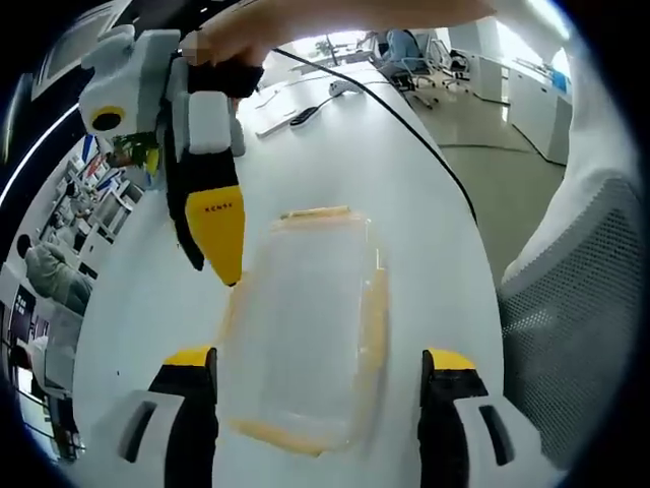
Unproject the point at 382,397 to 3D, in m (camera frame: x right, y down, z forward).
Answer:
(0.051, 0.124, 0.147)

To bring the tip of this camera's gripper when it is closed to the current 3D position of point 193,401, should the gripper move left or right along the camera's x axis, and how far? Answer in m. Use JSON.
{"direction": "left", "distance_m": 0.045}

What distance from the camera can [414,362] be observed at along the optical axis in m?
0.156

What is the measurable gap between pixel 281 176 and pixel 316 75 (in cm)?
116.1

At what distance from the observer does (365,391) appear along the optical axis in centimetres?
15.4

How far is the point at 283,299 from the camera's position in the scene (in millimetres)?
230

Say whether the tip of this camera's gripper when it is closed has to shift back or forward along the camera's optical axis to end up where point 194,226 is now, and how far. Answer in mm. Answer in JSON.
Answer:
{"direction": "back", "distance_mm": 47}

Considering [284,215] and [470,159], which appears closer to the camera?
[284,215]

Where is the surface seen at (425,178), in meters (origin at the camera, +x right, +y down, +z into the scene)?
(0.145, -0.103, 0.268)

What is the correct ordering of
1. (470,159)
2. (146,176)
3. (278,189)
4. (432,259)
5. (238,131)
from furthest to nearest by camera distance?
(470,159) > (146,176) > (278,189) > (432,259) > (238,131)

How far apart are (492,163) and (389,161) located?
1.642 metres

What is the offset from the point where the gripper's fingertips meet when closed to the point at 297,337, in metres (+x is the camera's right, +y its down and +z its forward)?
(-0.023, 0.035, 0.077)

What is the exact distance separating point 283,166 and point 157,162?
12.40 inches

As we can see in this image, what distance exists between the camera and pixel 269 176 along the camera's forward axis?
387mm

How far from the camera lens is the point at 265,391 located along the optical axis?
17.6 centimetres

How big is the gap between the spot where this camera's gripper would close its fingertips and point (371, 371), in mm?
80

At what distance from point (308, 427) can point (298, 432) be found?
12mm

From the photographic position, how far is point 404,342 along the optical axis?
0.169m

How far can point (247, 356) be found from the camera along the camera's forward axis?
0.667ft

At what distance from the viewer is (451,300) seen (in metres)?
0.174

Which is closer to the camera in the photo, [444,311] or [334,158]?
[444,311]

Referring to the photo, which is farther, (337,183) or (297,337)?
(337,183)

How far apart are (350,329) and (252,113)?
3.293 ft

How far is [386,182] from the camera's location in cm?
28.4

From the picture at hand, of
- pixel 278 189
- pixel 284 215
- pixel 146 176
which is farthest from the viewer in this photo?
pixel 146 176

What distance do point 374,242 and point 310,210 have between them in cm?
10.6

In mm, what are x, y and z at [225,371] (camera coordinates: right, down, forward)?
(-110, 137, 198)
